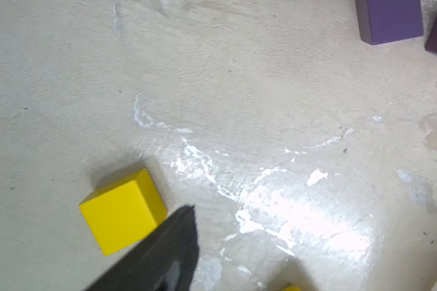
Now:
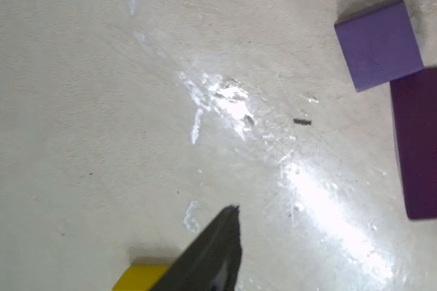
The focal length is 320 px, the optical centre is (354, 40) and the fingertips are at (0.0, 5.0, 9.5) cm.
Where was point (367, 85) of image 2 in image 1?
out of view
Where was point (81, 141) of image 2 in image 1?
[6, 78]
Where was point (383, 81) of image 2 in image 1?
out of view
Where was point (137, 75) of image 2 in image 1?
out of view
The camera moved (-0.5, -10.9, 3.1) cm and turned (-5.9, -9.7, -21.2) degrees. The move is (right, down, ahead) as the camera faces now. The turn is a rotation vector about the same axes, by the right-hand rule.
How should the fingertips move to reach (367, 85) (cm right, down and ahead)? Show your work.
Match in image 1: out of view, so can't triangulate
Estimated depth ≈ 13.5 cm
Right of the camera = (x - centre x) × depth / focal length = (367 - 354) × 13.5 / 320 = 0.5 cm
Down from the camera = (y - centre y) × depth / focal length = (85 - 40) × 13.5 / 320 = 1.9 cm
Offset = (right, down, depth) - fingertips = (0.5, 1.9, 13.5) - (0.0, 5.0, 9.5) = (0.5, -3.1, 4.0) cm
If I closed now, would that point be between the fingertips? no
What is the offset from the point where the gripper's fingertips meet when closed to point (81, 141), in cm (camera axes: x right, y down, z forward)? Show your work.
Match in image 1: (6, 78)
Lens distortion: small
Corrected for the turn = (6, 78) rotated by (5.9, 9.7, 21.2) degrees = (116, -60)
Disparity in y = -60 - 141 = -201 px
Pixels from centre = -60 - 40 = -100 px
Depth = (focal length × move down - pixels from centre × move ahead) / disparity = (320 × (-10.9) - (-100) × 3.1) / (-201) = (-3488 - (-310)) / (-201) = -3178 / (-201) = 15.8 cm
Right of the camera ≈ -13.5 cm
Down from the camera ≈ 4.7 cm
Offset = (right, down, depth) - fingertips = (-13.5, 4.7, 15.8) - (0.0, 5.0, 9.5) = (-13.5, -0.3, 6.3) cm
If I closed now, would that point be between the fingertips? no
